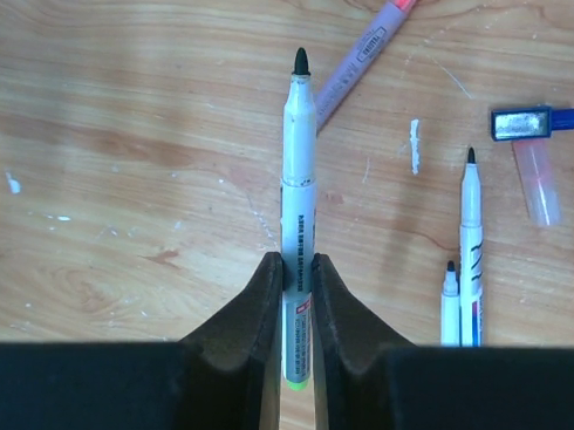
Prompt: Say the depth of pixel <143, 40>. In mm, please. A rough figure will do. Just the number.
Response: 243

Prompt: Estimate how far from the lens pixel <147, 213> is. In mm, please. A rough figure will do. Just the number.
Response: 272

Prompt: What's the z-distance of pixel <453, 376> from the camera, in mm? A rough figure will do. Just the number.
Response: 32

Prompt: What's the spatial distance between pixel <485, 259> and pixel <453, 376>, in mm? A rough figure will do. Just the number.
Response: 204

